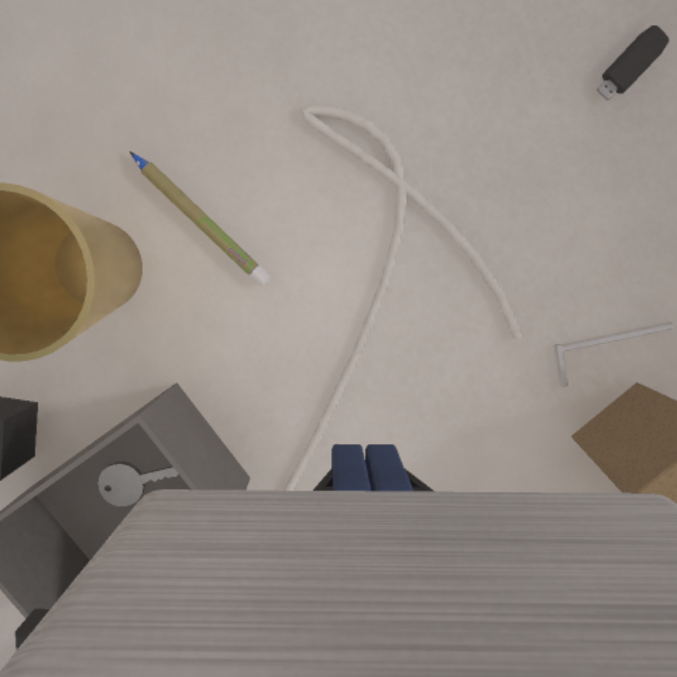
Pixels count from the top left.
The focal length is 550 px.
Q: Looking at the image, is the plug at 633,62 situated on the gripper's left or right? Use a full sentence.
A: With respect to the fingers, the plug at 633,62 is located on the right.
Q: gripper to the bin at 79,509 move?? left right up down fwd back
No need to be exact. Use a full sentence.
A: For the tool tip to get to the bin at 79,509, move it 6 inches left, 3 inches down and 7 inches forward.
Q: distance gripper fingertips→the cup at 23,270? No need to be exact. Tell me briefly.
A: The cup at 23,270 lies roughly 9 inches from the fingertips.
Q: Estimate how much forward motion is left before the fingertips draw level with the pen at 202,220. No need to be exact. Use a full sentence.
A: For the fingertips to be even with the pen at 202,220, the arm must advance 6 inches.
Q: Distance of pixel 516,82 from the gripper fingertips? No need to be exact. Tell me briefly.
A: Measured from the fingertips, pixel 516,82 is 9 inches away.
